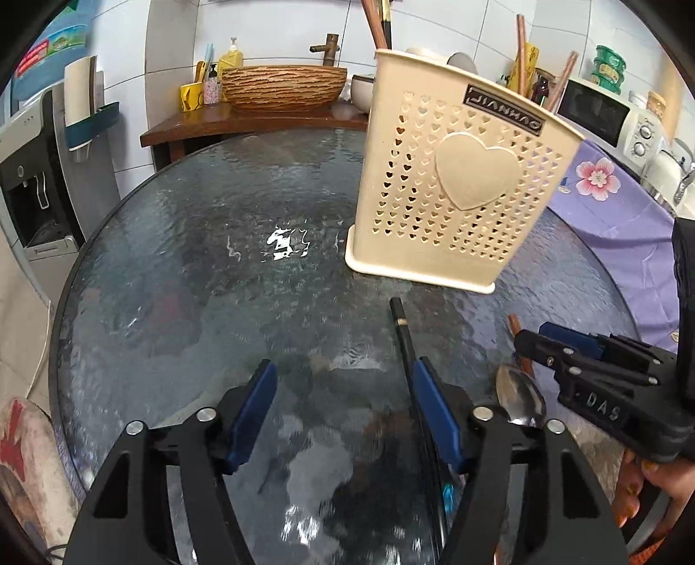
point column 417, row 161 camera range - 13.6 cm
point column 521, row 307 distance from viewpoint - 21.1 cm
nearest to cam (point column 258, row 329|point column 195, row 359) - point column 195, row 359
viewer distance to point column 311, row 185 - 30.3 cm
